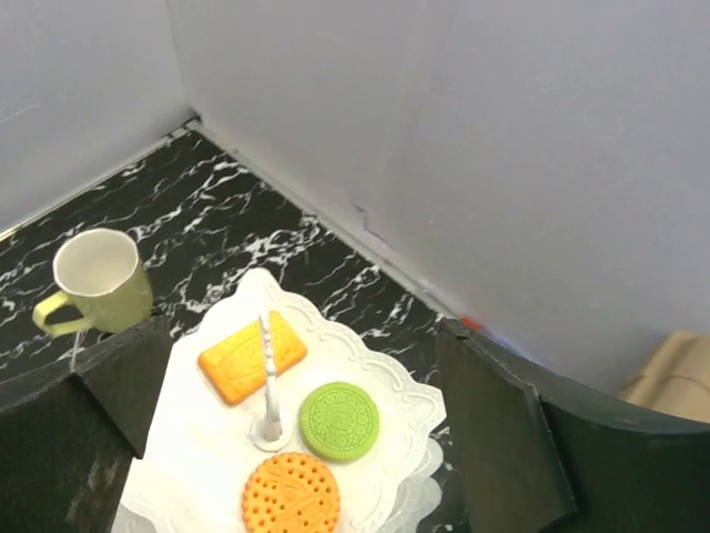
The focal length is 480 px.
Prompt: Camera distance of the cake stand at (186,466)? Measure in centimeters. A rough figure will do.
Response: The depth is 24cm.

Prompt: Say how far the spot at (303,304) is from the round orange cookie at (291,495). Measure in centimeters. A rough figure will do.
Response: They're about 11cm apart.

Prompt: Figure out whether the round orange cookie at (291,495) or the orange biscuit at (251,358) is nearer the camera.
Response: Going with the round orange cookie.

Prompt: Find the depth of the green cookie at (338,420). Measure in centimeters. A rough figure will do.
Response: About 26cm.

Prompt: The spot at (376,414) nearer to the lens than the spot at (308,218)? (Y/N)
Response: Y

Prompt: So how far away from us is the spot at (267,464) in this picture? Measure in centimeters. A rough figure will do.
Response: Depth: 24cm.

Prompt: Hey, which is nearer the camera, the spot at (303,304) or the spot at (153,120)?
Response: the spot at (303,304)

Prompt: What's the distance from my viewpoint to the spot at (295,406)? Measure in centimeters. A rough figure will do.
Response: 27cm, roughly.

